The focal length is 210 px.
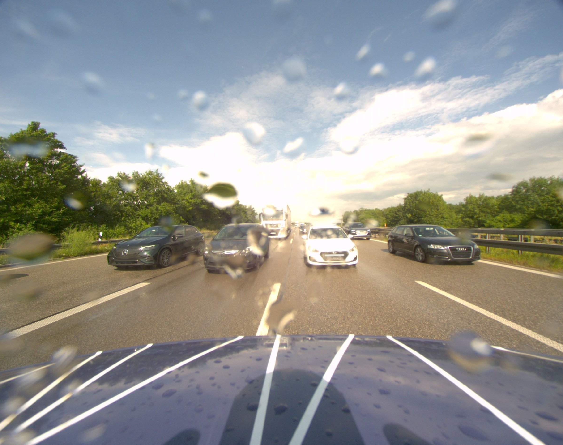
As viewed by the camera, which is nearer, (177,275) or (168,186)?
(177,275)

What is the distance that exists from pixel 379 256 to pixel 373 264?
2025 millimetres

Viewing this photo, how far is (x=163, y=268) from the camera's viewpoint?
7891mm

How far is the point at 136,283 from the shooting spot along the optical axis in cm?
646

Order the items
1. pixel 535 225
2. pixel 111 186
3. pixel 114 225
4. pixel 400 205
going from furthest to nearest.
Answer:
pixel 400 205 > pixel 535 225 > pixel 111 186 > pixel 114 225

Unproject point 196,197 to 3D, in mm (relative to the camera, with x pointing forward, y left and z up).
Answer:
(36633, 14459, 4239)

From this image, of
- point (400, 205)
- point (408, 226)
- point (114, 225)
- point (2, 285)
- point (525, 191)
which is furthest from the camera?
point (400, 205)

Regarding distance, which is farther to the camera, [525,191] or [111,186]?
[525,191]

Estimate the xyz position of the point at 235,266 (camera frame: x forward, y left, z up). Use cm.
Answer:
(645, 140, -132)

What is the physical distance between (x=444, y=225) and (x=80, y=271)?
6866cm

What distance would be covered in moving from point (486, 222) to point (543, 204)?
46.0 ft

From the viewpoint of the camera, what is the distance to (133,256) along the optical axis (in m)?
7.36

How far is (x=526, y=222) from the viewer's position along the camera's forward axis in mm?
31353

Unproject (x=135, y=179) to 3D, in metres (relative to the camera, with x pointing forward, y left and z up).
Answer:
(27.75, 18.88, 5.54)

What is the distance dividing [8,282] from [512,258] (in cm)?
1744

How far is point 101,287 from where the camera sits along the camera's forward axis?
5975mm

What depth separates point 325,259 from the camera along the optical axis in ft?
22.5

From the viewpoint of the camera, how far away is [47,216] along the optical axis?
14.6 m

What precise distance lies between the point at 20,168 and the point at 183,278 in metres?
15.1

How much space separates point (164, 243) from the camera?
8.26m

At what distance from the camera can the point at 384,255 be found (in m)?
10.7

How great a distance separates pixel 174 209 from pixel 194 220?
8.53 m

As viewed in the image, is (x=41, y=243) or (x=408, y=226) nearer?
(x=41, y=243)
